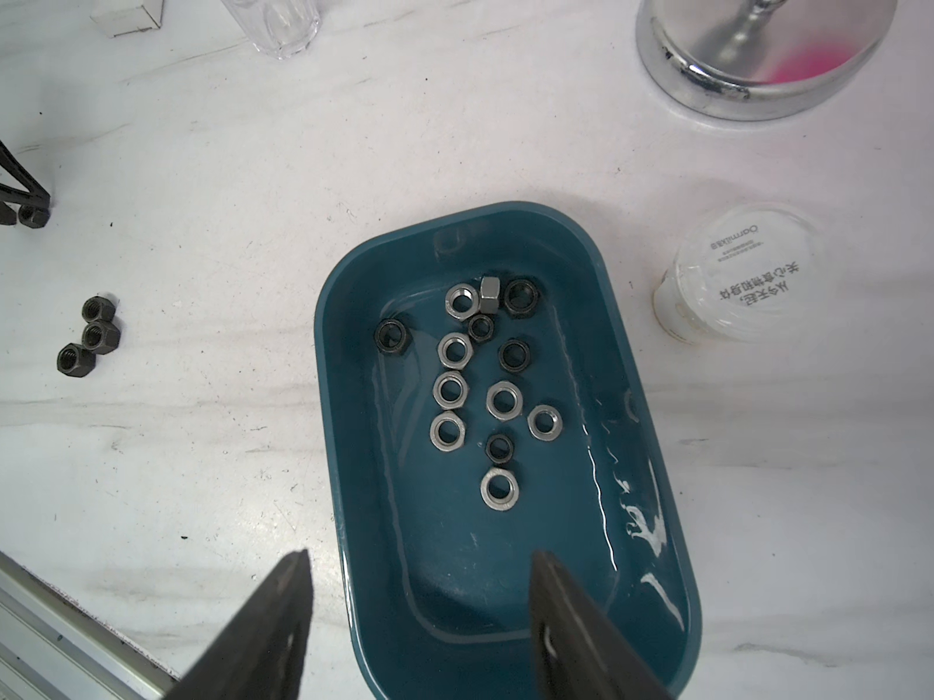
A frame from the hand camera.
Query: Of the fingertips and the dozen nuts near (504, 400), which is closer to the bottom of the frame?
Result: the fingertips
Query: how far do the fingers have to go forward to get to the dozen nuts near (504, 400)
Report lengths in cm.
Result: 15.8
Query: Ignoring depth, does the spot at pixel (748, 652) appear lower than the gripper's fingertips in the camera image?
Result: yes
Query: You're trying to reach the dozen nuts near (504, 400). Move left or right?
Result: right
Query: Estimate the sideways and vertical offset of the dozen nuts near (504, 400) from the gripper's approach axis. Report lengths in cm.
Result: 5.3 right / 5.7 down
